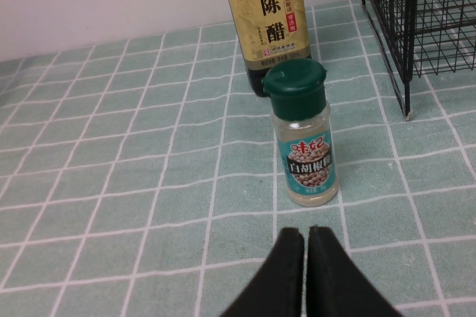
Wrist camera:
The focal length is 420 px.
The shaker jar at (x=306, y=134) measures 3.5 cm across.
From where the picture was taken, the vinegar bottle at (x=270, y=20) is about 36.9 cm away.
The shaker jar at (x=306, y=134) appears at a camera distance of 26.6 cm.
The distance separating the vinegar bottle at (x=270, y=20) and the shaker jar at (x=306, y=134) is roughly 14.8 cm.
